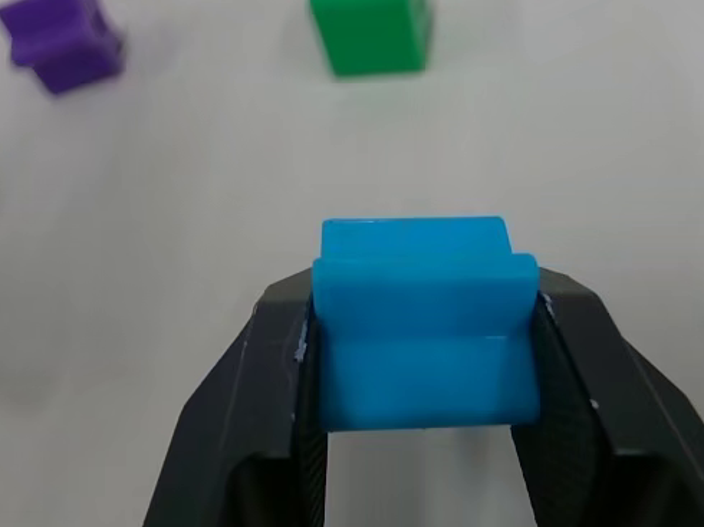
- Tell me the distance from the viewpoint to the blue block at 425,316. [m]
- 0.08 metres
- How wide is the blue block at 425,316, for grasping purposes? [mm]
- 29 millimetres
